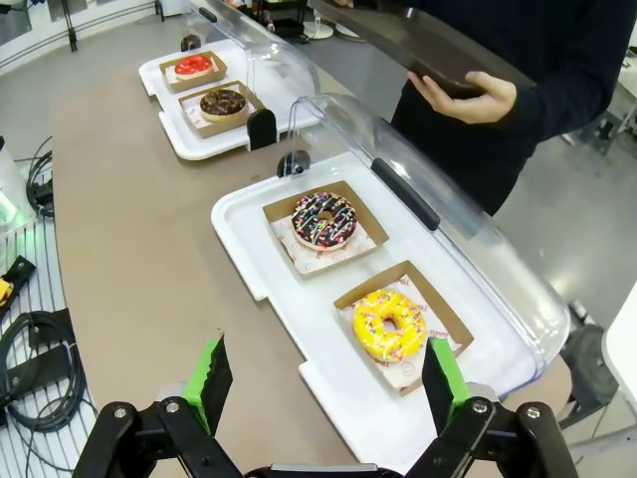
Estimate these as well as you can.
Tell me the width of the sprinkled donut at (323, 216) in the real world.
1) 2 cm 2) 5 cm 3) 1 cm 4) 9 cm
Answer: 4) 9 cm
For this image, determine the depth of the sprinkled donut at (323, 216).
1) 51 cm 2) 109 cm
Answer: 1) 51 cm
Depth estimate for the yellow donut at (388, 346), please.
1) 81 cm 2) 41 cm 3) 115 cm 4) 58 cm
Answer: 2) 41 cm
